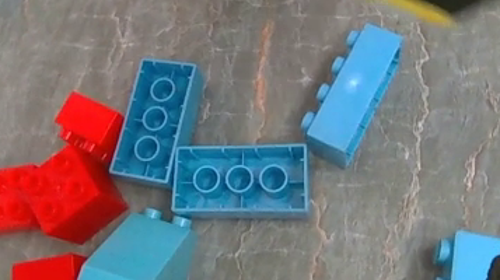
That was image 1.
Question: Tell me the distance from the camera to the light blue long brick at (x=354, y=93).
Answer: From the viewpoint of this photo, the light blue long brick at (x=354, y=93) is 253 millimetres away.

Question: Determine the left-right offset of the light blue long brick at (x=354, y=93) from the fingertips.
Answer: Taken left-right from the claw, the light blue long brick at (x=354, y=93) is located 62 millimetres to the right.

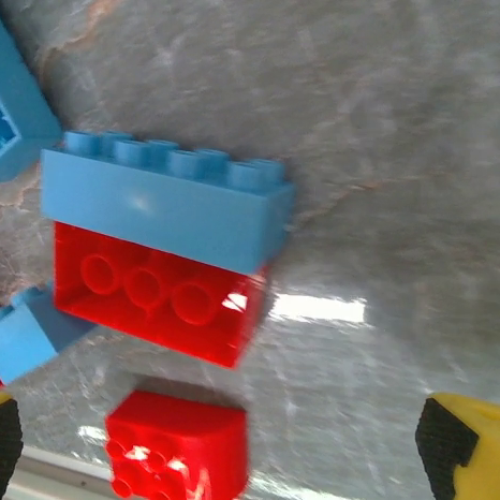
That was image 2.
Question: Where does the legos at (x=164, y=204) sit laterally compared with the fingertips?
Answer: Measured left/right from the fingertips, the legos at (x=164, y=204) sits 13 millimetres to the left.

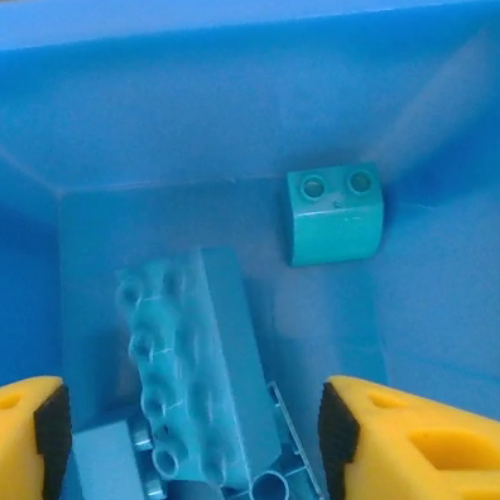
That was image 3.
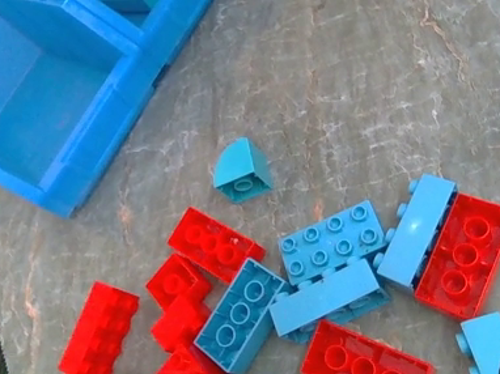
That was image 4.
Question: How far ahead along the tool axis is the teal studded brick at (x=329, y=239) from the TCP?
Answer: Projected onto the approach axis, the distance from the fingertips to the teal studded brick at (x=329, y=239) comes to 194 millimetres.

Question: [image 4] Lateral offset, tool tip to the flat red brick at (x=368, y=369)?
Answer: The lateral shift required before the jaws line up with the flat red brick at (x=368, y=369) is 62 millimetres to the right.

